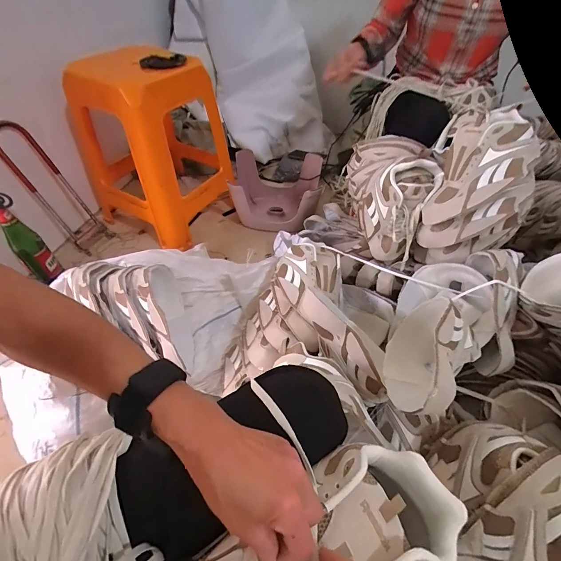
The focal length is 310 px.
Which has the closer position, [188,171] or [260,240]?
[260,240]

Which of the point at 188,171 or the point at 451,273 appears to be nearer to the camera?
the point at 451,273

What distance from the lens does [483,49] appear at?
831 millimetres

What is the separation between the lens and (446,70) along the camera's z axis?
0.876 metres

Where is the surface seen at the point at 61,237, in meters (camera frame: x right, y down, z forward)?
(-0.633, -0.124, 0.909)

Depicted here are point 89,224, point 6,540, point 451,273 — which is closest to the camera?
point 6,540

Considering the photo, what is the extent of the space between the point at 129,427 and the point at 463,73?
3.693 feet

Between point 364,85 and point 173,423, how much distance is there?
1554 mm

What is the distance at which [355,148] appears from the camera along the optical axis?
81.1 cm

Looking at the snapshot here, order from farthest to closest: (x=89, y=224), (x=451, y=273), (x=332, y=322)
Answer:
1. (x=89, y=224)
2. (x=451, y=273)
3. (x=332, y=322)

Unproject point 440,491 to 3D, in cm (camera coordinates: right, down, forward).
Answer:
(14.8, 19.7, 29.2)

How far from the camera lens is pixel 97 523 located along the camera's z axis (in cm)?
25.6

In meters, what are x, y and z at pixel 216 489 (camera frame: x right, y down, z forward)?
(-0.043, 0.142, 0.214)

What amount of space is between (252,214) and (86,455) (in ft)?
3.017

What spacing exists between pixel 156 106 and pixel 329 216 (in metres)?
0.564

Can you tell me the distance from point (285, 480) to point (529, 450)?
1.280 feet

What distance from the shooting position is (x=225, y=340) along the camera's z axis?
28.38 inches

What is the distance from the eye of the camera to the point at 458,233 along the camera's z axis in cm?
63.8

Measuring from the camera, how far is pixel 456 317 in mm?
472

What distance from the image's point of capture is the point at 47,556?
24.0 cm

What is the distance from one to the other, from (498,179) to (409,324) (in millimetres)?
302

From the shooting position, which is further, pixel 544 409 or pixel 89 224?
pixel 89 224

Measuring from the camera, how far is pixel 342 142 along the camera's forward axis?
1.236 metres
